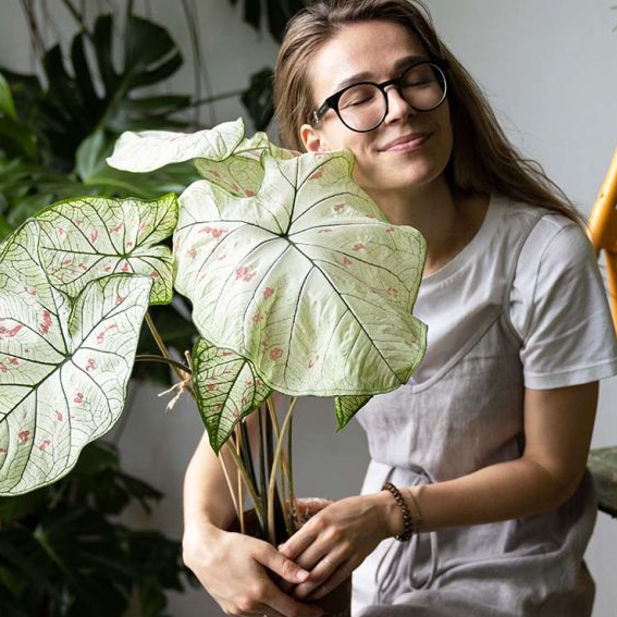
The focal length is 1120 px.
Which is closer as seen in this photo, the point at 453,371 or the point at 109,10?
the point at 453,371

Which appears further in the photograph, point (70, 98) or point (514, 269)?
point (70, 98)

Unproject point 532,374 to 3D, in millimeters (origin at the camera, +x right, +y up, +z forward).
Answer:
(246, -73, 1227)

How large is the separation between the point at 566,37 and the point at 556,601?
4.58ft

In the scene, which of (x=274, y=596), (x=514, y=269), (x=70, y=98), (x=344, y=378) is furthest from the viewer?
(x=70, y=98)

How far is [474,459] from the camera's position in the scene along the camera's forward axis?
4.32 ft

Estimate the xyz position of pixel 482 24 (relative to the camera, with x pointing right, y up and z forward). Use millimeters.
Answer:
(367, 599, 2341)

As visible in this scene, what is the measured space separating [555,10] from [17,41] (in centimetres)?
115

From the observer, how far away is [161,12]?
2.42m

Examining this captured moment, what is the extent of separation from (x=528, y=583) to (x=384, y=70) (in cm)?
59

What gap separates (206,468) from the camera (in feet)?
4.25

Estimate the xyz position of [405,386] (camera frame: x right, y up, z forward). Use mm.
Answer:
(114, -92, 1317)

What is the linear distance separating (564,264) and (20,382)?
63 cm

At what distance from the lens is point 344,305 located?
0.83m

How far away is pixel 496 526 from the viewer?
51.2 inches

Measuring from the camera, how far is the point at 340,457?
8.38ft

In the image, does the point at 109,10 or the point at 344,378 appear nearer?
the point at 344,378

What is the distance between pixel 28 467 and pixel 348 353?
0.83 ft

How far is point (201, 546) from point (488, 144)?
576 millimetres

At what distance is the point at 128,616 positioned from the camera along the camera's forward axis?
2654 millimetres

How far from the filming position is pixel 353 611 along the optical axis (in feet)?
4.44

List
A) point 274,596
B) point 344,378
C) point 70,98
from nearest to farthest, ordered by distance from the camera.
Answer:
point 344,378, point 274,596, point 70,98

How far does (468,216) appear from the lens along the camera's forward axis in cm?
134
